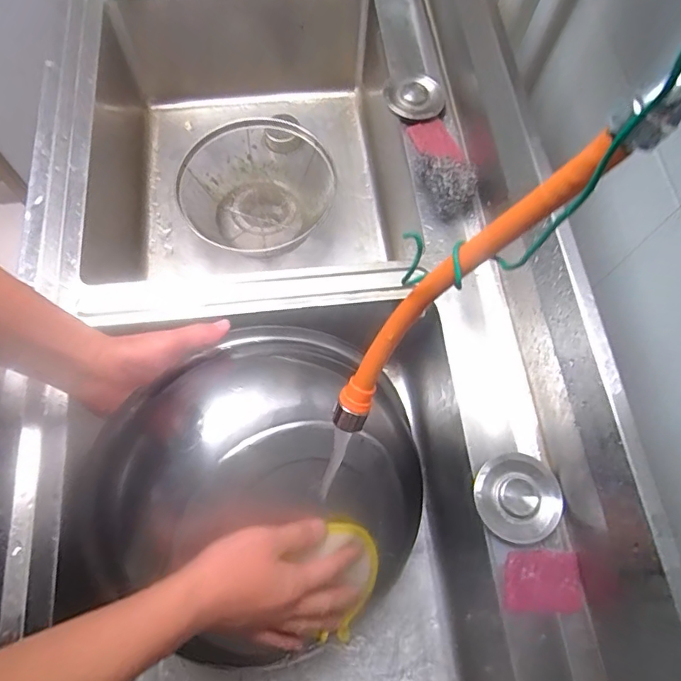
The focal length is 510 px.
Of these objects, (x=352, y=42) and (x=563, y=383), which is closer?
(x=563, y=383)

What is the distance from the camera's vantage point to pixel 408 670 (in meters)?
0.625

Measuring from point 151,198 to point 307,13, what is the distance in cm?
40.4

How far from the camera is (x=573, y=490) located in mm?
493

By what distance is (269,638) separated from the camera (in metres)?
0.468

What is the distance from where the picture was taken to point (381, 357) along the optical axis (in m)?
0.317

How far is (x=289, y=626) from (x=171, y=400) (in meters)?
0.239

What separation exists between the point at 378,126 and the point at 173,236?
1.413 feet

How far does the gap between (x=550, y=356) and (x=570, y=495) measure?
13.8 centimetres

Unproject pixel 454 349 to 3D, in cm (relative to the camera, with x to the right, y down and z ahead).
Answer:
(13.5, 1.1, 60.4)

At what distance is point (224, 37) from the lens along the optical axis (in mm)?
866

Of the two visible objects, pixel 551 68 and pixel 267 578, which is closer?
pixel 267 578

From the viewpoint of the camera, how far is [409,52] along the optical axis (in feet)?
2.434

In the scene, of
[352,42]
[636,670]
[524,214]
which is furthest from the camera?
[352,42]

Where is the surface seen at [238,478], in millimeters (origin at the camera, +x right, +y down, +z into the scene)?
(-93, 126, 463)

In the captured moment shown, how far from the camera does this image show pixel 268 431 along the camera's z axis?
45.7cm

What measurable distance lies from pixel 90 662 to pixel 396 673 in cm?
42.4

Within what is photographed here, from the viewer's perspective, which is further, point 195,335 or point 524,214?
point 195,335

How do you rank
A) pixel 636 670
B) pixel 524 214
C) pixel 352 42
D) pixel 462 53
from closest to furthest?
1. pixel 524 214
2. pixel 636 670
3. pixel 462 53
4. pixel 352 42

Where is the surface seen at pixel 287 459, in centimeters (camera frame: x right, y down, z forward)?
(-4.9, 11.0, 46.7)

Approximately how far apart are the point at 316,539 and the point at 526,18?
0.762 m

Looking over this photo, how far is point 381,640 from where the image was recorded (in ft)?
2.090

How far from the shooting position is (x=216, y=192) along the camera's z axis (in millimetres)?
846
